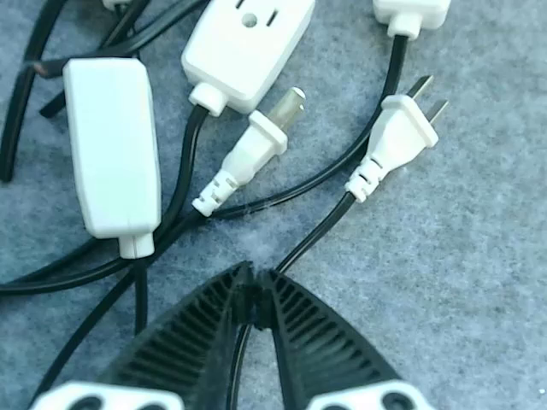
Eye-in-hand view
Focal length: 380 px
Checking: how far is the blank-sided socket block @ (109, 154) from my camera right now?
4.2 in

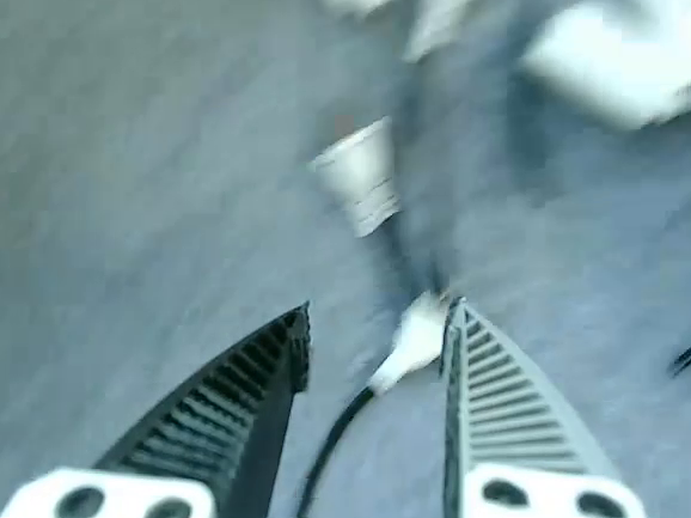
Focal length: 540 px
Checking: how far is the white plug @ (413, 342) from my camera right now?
10.1 in

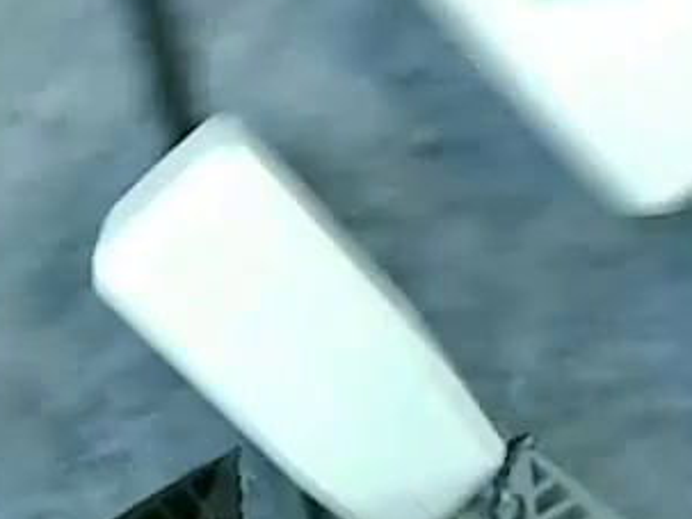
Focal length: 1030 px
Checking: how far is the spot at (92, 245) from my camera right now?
5.9 in

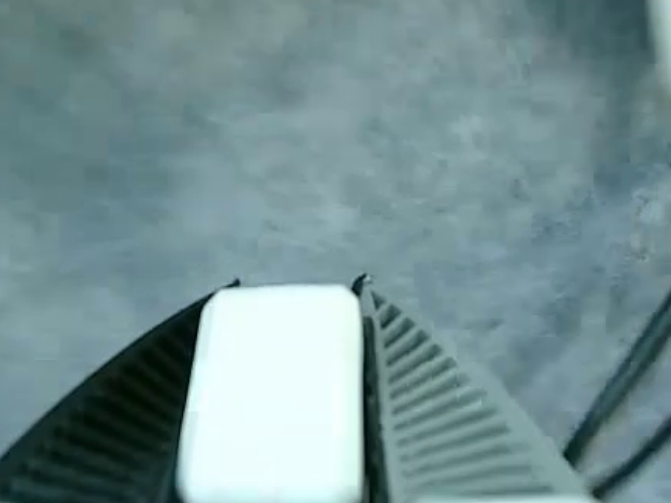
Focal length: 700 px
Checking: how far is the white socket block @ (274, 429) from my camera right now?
3.8 in

